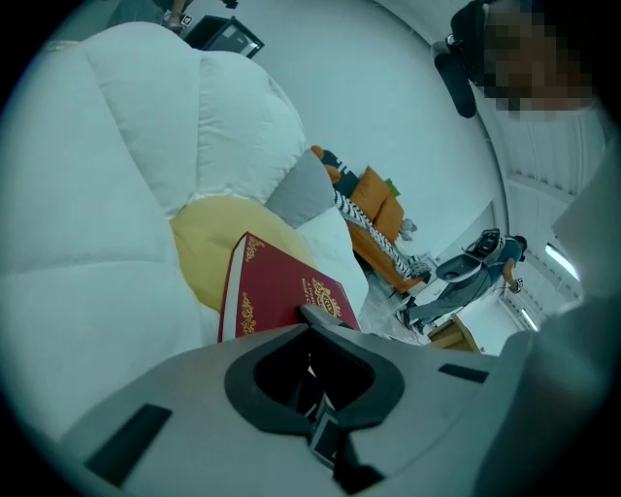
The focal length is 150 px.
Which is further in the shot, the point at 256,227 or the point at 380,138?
the point at 380,138

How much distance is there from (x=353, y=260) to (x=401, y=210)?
4.966 feet

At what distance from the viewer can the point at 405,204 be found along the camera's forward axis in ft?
5.25

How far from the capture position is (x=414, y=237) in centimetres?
181.7

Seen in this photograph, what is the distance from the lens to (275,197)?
461 millimetres

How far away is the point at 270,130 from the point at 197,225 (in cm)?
33.8

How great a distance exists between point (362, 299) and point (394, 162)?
66.00 inches

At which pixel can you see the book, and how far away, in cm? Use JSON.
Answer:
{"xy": [282, 292], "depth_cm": 19.0}

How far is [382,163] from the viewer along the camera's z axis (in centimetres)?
139.3

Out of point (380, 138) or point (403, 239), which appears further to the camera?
point (403, 239)

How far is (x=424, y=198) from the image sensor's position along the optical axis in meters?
1.53

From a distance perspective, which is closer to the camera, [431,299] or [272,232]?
[272,232]

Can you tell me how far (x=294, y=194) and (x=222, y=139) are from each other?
28.3 centimetres

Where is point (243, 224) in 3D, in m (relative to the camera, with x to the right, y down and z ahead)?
(-0.139, -0.054, 0.289)

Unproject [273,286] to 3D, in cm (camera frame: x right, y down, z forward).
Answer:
(-4.7, 4.8, 18.2)

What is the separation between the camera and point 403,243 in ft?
5.05

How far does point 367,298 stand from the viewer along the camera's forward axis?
111.8 cm

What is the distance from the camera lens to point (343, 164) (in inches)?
55.42
